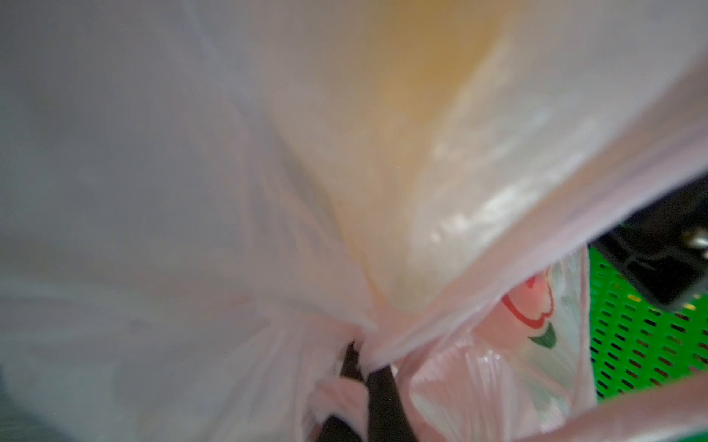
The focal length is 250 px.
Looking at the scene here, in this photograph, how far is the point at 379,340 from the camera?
8.8cm

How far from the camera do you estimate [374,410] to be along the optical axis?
0.06m

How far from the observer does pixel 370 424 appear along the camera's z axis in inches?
2.32

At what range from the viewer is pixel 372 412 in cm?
6.1

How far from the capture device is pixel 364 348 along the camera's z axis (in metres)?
0.08

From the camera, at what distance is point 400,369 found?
11.6cm
